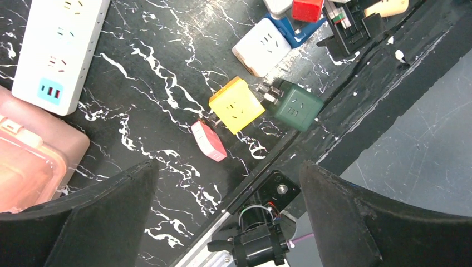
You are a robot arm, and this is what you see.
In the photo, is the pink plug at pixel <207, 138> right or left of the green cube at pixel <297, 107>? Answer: left
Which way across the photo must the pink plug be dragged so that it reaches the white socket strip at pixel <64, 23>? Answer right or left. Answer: left
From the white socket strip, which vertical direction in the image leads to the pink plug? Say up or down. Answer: down
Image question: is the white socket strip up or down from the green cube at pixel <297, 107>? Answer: up
